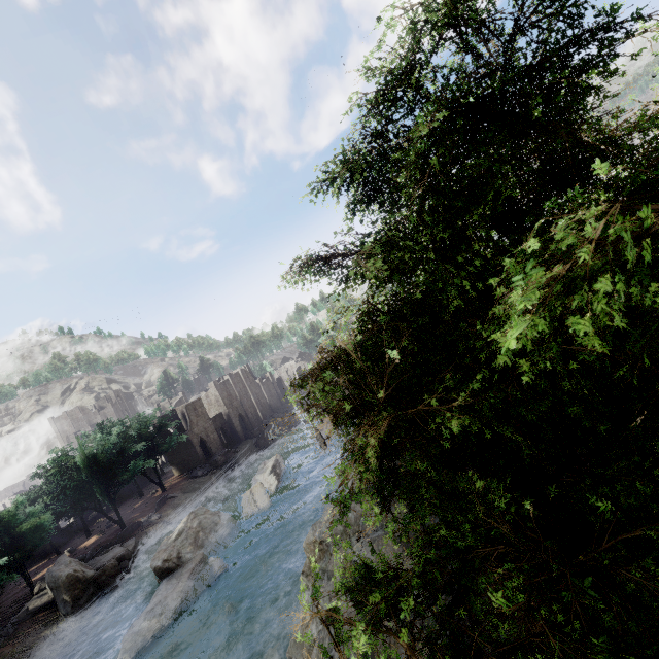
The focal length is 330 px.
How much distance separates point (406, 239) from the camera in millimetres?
5723

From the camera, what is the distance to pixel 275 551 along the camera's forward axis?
24328 mm

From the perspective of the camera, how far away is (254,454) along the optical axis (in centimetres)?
5378

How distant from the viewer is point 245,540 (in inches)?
1086

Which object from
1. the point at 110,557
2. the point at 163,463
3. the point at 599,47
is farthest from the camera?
the point at 163,463

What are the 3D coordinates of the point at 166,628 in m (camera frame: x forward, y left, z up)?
(21.12, 10.46, -19.18)

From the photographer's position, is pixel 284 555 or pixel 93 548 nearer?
pixel 284 555

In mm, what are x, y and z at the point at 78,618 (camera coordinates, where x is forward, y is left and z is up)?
(25234, 19202, -22120)

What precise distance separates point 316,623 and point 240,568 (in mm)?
14883

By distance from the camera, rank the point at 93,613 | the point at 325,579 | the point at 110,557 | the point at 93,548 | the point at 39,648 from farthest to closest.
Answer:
1. the point at 93,548
2. the point at 110,557
3. the point at 93,613
4. the point at 39,648
5. the point at 325,579

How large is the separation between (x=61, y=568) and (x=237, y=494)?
670 inches

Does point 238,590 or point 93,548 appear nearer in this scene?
point 238,590

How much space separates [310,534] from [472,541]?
53.5 ft

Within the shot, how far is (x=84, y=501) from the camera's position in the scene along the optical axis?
35.9 meters

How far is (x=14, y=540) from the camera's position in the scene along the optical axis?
1155 inches

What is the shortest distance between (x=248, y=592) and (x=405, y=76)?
26.8 m

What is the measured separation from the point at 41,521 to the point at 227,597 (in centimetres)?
2275

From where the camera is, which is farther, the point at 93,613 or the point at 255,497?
the point at 255,497

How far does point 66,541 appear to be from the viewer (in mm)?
43188

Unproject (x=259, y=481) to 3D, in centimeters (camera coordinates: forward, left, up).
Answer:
(3841, 810, -1770)

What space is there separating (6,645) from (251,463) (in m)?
28.4

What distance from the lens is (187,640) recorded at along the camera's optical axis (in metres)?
19.4

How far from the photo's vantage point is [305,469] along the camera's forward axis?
125 ft
